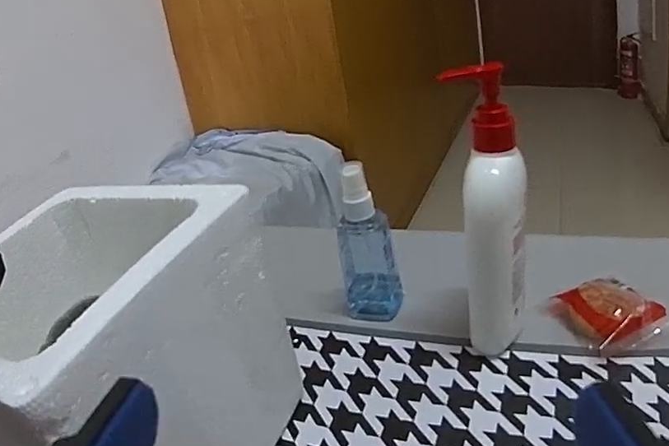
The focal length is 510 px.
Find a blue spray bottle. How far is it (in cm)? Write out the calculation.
Location: (374, 296)
Opposite edges: (338, 245), (391, 238)
Span in the image = √((391 - 338)² + (245 - 238)²) = 53 px
Real span ≈ 4.1 cm
Distance from the camera = focal length · real span / span in the image = 510 · 4.1 / 53 = 39.5 cm
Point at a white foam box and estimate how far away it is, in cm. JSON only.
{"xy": [183, 315], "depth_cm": 22.2}
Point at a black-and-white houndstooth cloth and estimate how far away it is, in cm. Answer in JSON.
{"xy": [439, 411], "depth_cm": 31.6}
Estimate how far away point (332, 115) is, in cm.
145.1
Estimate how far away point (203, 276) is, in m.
0.236
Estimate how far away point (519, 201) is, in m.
0.300
